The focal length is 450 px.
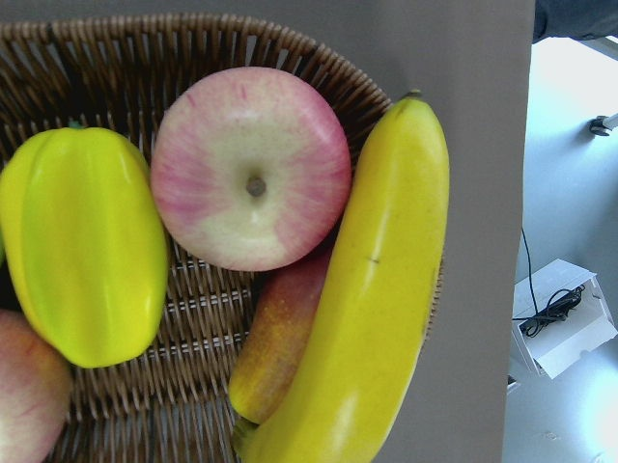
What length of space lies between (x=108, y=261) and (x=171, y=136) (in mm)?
53

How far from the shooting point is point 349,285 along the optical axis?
15.6 centimetres

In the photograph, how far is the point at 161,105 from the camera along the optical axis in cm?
21.4

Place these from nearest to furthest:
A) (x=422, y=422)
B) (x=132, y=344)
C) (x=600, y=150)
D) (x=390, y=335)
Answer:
(x=390, y=335) → (x=132, y=344) → (x=422, y=422) → (x=600, y=150)

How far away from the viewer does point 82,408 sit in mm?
240

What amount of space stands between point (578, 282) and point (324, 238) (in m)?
1.180

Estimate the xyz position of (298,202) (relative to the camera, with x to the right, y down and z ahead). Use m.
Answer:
(-0.004, -0.010, 0.166)

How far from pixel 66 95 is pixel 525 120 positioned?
9.64 inches

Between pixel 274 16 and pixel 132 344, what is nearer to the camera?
pixel 132 344

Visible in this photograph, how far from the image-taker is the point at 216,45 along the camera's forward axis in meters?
0.190

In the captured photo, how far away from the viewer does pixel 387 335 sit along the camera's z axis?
153 millimetres

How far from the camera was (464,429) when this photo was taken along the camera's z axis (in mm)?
304

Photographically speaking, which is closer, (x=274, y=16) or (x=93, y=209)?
(x=93, y=209)

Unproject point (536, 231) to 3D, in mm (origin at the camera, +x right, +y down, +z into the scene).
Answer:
(608, 3, 1190)

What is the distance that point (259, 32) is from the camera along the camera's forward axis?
0.185 metres

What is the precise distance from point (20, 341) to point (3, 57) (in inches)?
4.62

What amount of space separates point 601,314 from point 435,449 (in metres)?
1.092

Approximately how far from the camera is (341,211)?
179 mm

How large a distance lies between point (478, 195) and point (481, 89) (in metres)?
0.061

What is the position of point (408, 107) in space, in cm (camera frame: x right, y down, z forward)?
(4.0, -4.9, 18.0)

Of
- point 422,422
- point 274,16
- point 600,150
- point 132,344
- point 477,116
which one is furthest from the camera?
point 600,150

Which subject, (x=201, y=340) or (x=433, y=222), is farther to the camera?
(x=201, y=340)

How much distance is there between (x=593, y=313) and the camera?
117.4cm
